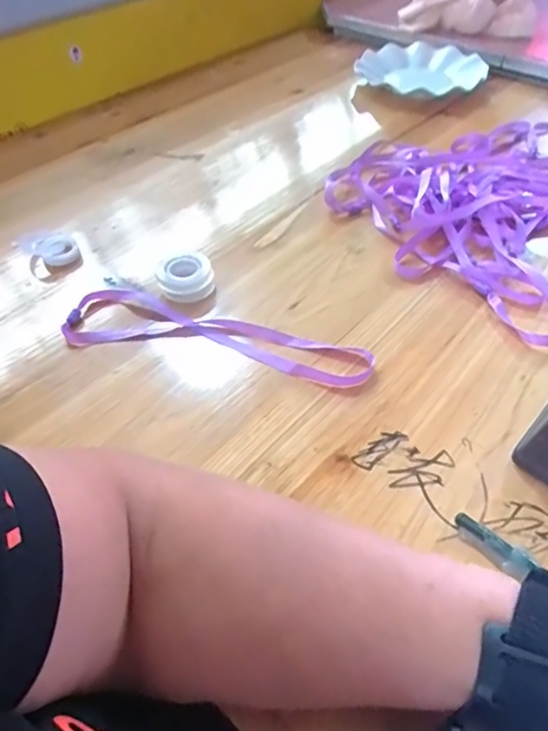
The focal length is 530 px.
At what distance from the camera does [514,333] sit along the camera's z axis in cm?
43.2

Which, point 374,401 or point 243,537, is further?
point 374,401

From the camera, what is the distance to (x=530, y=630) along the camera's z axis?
8.25 inches

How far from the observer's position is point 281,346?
0.425m

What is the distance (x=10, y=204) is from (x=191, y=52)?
0.603 metres

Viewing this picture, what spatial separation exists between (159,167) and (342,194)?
21.9cm

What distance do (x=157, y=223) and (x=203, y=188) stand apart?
0.081 meters

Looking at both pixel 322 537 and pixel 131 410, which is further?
pixel 131 410

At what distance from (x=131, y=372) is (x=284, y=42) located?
2.556ft

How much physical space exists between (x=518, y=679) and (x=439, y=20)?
3.148ft

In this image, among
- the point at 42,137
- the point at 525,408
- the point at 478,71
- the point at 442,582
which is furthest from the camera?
the point at 478,71

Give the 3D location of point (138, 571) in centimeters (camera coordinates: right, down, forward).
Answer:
(-5.9, 8.9, 22.9)

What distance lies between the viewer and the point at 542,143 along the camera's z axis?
64.9 centimetres

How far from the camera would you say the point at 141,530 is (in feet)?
0.767

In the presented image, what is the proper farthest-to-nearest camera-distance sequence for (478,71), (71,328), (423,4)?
1. (423,4)
2. (478,71)
3. (71,328)

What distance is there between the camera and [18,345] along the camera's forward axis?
445 millimetres

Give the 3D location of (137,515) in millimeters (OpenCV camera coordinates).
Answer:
(-61, 67, 236)

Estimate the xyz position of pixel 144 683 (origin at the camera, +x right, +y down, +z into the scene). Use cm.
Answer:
(-5.8, 14.3, 23.8)

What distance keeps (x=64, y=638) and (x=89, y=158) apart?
584 millimetres

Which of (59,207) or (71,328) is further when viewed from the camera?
(59,207)

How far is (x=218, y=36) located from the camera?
1040 millimetres

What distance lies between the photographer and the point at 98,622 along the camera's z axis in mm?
210

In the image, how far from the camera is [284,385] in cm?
39.8
